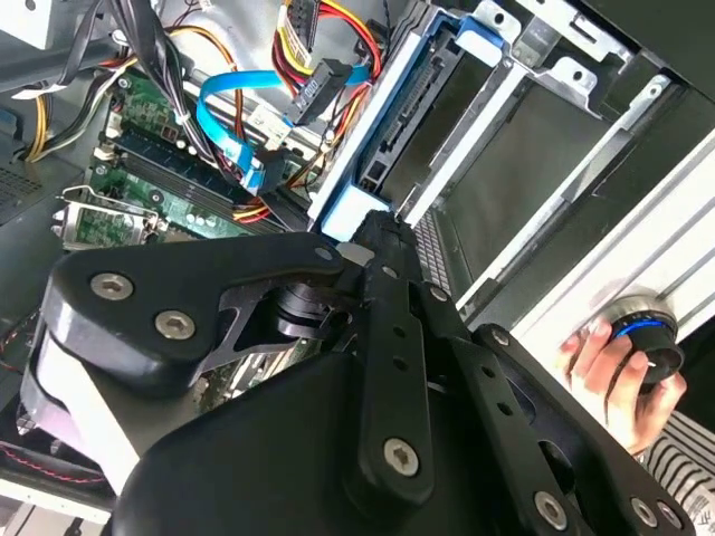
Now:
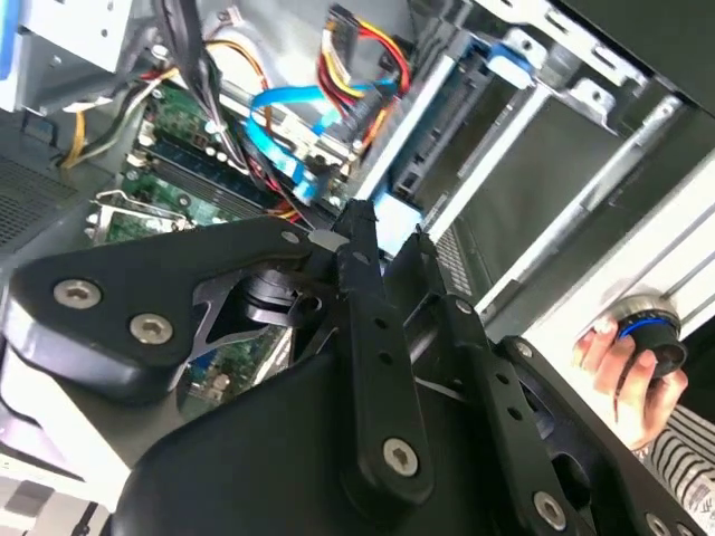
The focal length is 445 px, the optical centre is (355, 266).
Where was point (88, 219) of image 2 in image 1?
[55, 216]
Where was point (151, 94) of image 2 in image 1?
[117, 83]
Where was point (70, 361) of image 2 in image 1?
moved
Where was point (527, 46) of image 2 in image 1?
[499, 19]
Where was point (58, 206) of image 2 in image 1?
[19, 201]
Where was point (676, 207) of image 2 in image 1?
[672, 203]
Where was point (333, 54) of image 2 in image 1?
[289, 30]
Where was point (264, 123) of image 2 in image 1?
[233, 113]
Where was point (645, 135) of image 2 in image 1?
[630, 118]
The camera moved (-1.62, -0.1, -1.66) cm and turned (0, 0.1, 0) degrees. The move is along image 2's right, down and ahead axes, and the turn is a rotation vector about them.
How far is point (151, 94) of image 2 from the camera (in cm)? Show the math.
In image 1: (117, 83)
Lens distortion: small
With the camera's turn undone = (117, 83) rotated by (0, -0.1, 0) degrees = (116, 83)
Shift in x = 116 - 151 = -35 px
Pixels from centre = 116 - 355 = -239 px
Depth = (focal length * move right - pixels from centre * move ahead) / shift = (445 * (-1.62) - (-239) * (-1.66)) / (-35) = (-720.9 - 396.74) / (-35) = -1117.64 / (-35) = 31.9 cm
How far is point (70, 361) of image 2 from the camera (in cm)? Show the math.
In image 1: it moved, so can't triangulate
Estimated depth ~ 6.3 cm
